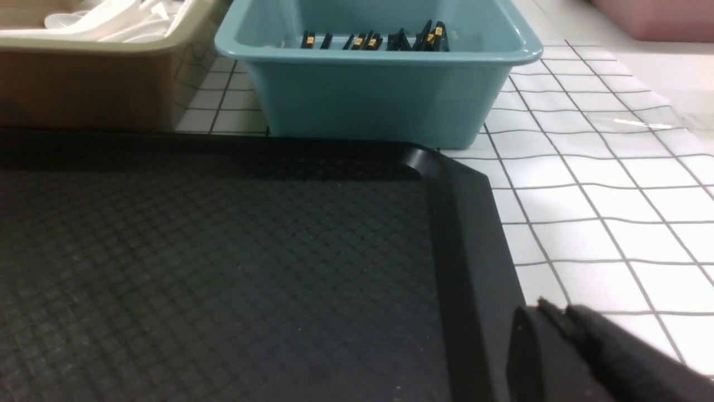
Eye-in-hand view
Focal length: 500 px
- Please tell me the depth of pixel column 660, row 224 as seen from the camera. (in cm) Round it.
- ~35 cm.
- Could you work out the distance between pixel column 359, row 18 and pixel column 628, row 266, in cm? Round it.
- ~40 cm.
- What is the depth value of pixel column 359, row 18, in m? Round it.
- ~0.58 m.
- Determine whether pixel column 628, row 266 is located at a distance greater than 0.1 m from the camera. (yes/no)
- Yes.
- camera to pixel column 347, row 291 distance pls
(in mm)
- ~293 mm.
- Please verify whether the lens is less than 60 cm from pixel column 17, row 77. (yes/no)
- Yes.
